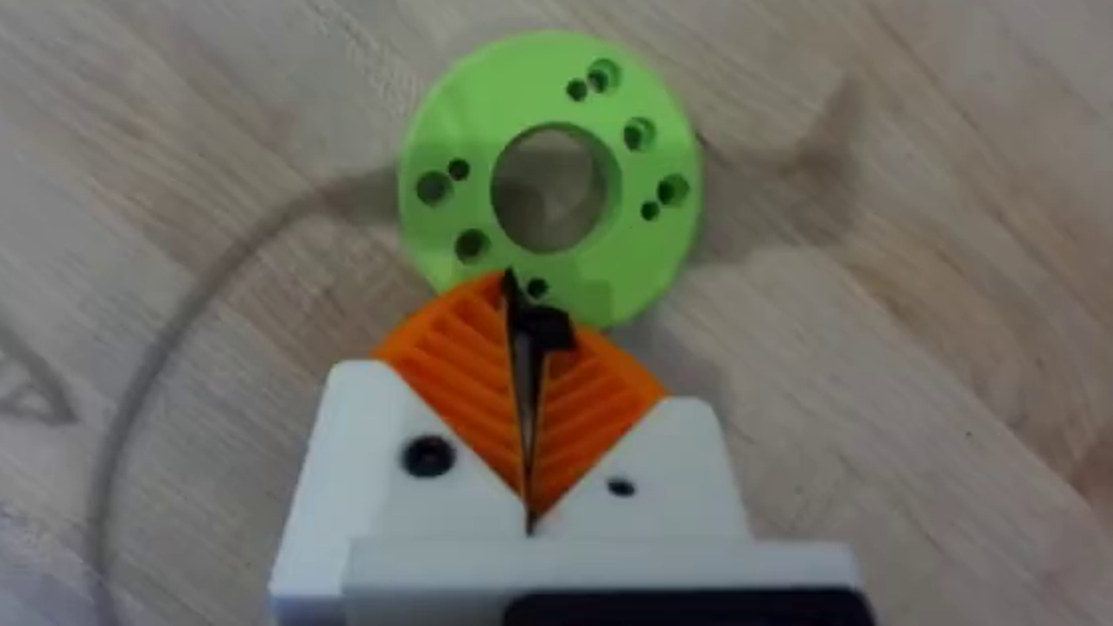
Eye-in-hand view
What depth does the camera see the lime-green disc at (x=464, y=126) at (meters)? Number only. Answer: 0.207
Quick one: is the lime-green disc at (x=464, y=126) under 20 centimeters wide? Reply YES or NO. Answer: YES
